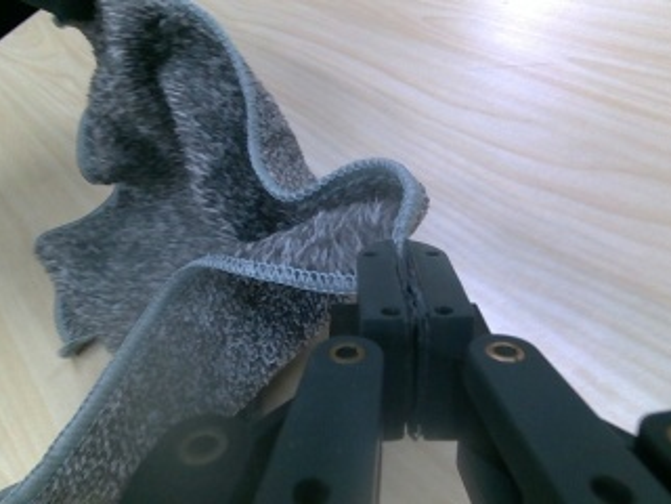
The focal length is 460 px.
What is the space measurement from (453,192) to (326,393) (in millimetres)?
178

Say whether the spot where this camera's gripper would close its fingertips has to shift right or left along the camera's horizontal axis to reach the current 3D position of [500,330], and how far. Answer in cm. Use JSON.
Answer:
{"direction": "right", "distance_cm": 5.3}

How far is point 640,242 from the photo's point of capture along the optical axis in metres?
0.18

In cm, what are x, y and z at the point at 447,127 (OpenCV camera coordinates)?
(6.0, -6.7, 24.1)

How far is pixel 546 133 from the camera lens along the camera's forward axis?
22.0 cm

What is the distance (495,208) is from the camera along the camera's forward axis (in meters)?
0.21

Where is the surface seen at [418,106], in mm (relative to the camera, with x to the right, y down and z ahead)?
(47, -83, 256)

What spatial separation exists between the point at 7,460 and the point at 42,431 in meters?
0.02

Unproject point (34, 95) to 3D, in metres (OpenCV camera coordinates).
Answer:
(-0.260, -0.136, 0.405)

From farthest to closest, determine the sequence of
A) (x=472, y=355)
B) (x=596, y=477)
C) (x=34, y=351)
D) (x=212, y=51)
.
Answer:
(x=34, y=351) > (x=212, y=51) > (x=472, y=355) > (x=596, y=477)

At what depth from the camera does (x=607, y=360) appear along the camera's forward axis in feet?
0.54

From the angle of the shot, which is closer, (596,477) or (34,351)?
(596,477)

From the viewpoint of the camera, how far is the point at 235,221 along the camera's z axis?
8.28 inches

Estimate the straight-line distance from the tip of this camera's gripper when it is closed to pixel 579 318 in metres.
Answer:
0.10

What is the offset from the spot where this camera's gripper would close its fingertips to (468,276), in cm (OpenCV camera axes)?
(4.4, 0.4, 8.6)

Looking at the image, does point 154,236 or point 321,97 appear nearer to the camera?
point 154,236

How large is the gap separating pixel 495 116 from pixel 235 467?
227 mm

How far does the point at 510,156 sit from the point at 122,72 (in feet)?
0.60

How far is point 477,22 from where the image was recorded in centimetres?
27.5

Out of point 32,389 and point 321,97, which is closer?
point 32,389

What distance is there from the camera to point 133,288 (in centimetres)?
23.8

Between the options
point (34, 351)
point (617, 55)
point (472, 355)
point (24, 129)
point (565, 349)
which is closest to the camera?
point (472, 355)

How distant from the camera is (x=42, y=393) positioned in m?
0.24

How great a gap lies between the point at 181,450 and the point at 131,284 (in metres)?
0.20

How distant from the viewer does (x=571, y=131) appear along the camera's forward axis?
216 mm

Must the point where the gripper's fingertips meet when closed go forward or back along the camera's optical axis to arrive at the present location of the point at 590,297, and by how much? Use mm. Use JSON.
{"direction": "forward", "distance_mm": 65}

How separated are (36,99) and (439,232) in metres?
0.38
